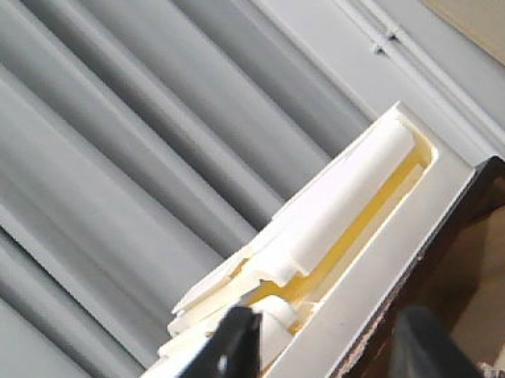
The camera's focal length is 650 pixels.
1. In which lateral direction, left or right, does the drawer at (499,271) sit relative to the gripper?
Right, I think.
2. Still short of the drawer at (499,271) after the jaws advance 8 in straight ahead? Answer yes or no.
Yes.
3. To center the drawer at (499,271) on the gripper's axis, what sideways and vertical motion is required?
Move the gripper 5.1 in right and 6.4 in down.
